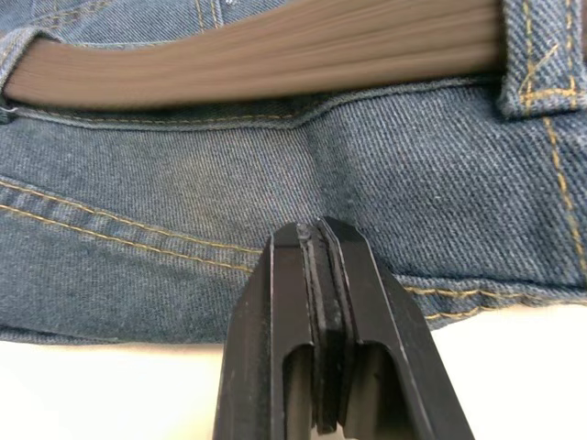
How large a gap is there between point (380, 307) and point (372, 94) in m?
0.054

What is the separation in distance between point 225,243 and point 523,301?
0.076 meters

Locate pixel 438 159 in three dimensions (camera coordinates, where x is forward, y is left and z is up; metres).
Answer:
(0.083, -0.034, 0.013)

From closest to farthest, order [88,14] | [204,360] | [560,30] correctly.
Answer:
[560,30] → [204,360] → [88,14]

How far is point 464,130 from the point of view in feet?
0.268

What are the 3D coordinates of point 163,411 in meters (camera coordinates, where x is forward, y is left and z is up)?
(0.101, 0.036, -0.056)

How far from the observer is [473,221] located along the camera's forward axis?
8.1 centimetres

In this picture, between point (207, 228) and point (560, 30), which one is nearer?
point (560, 30)

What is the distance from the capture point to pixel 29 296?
0.360ft

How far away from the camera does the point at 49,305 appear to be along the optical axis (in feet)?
0.360

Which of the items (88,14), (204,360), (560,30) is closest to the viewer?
(560,30)

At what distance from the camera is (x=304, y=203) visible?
10.2 cm

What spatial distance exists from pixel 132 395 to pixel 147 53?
0.108 metres

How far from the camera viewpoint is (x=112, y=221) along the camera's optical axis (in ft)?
0.365

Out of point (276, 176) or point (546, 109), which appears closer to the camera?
point (546, 109)

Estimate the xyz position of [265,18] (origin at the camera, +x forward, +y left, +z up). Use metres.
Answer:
(0.105, 0.007, 0.057)

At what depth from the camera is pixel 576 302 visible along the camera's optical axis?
0.268 feet

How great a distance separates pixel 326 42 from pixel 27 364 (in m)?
0.133

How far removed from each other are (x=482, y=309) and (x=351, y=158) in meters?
0.048

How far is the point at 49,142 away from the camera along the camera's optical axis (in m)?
0.124

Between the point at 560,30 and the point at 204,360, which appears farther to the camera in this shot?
the point at 204,360

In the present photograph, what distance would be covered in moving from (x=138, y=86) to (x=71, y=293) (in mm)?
68

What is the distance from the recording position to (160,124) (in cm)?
11.7
